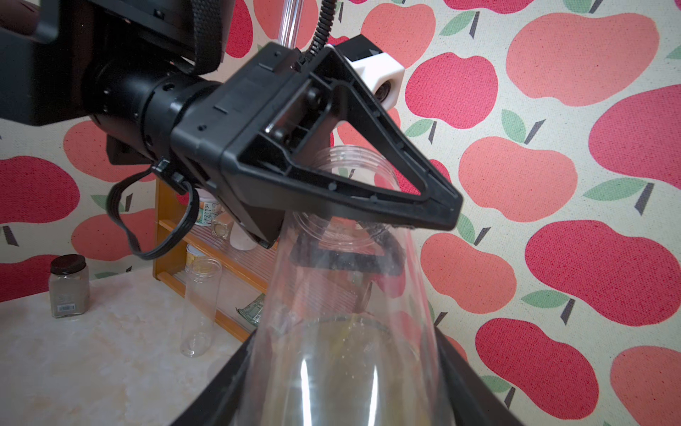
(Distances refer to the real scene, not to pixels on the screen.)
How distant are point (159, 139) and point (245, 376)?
0.115 metres

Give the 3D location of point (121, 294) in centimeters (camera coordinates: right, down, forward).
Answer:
(-49.8, 18.5, 53.5)

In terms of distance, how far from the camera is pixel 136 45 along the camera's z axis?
12.4 cm

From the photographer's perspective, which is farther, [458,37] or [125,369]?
[458,37]

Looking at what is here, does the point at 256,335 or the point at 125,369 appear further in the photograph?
the point at 125,369

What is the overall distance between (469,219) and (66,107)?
0.564 meters

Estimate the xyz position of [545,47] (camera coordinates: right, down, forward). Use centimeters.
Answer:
(36.1, -26.1, 42.2)

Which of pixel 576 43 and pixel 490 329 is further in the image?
pixel 490 329

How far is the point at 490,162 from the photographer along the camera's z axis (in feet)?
1.566

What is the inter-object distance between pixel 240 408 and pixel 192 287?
44.2 centimetres

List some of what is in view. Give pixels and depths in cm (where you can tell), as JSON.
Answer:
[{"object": "tall narrow jar", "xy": [200, 305]}, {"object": "small dark-lidded brown jar", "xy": [69, 285], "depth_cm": 44.1}]

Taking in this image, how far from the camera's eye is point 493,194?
47.8 centimetres

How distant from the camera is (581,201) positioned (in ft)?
1.348

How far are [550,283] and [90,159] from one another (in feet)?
3.108

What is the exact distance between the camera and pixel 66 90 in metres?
0.105

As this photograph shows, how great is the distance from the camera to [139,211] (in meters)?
0.612

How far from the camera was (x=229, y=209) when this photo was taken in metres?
0.126

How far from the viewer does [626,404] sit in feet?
1.289
